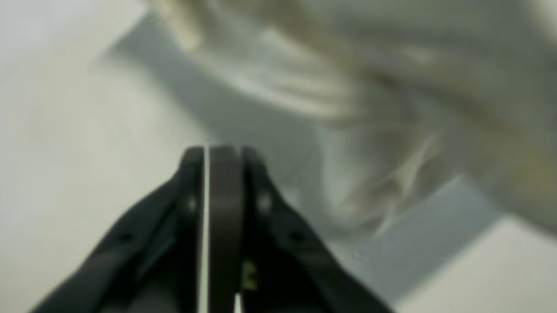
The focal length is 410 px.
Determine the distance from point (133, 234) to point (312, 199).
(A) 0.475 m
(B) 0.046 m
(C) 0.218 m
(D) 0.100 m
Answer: D
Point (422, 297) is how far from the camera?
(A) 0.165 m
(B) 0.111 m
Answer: A
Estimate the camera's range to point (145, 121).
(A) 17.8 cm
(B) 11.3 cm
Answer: A
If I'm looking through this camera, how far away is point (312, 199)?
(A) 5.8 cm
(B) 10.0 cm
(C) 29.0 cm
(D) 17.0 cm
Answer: D
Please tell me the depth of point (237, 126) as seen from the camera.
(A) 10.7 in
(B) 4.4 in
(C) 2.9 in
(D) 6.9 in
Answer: D
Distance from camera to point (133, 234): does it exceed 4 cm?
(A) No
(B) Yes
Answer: B
